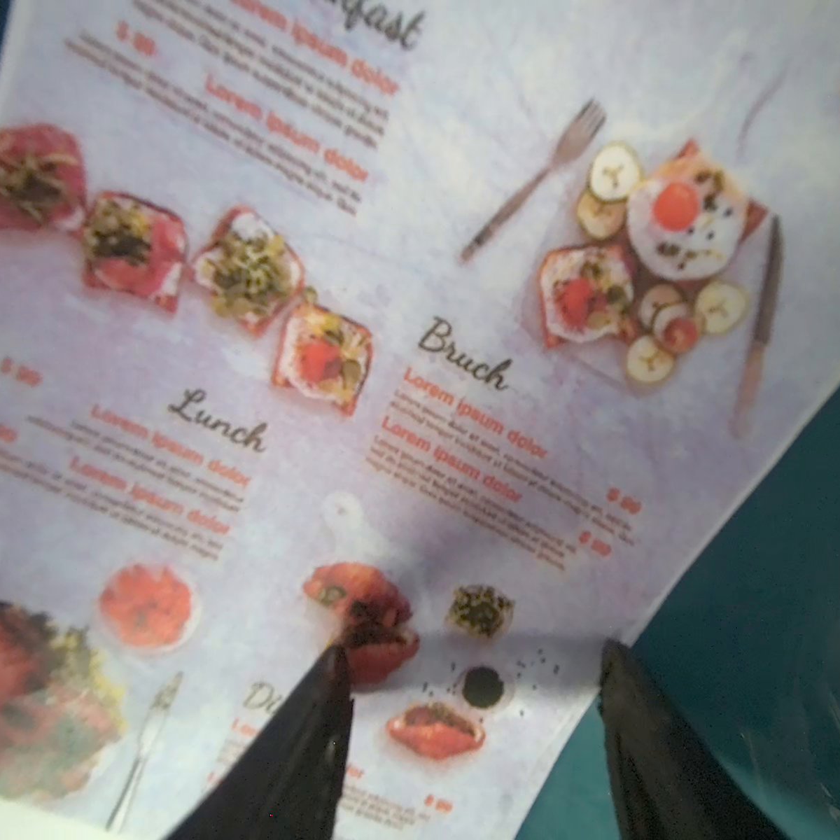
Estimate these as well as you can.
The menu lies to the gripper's left.
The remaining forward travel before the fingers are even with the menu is 0.5 inches.
